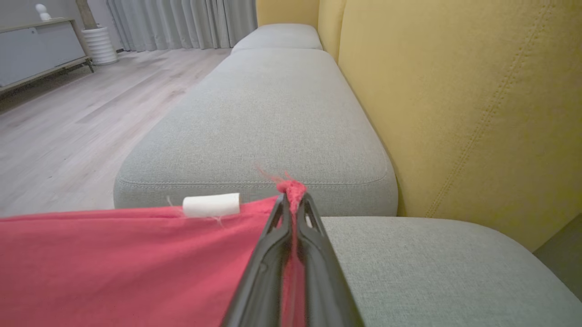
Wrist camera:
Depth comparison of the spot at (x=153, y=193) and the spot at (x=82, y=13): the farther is the spot at (x=82, y=13).
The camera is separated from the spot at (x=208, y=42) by 2960 mm.
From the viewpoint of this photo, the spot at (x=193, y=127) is 481 mm away.
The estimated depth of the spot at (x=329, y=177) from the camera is 392 mm.
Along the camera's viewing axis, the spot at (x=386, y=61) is 536 mm out.
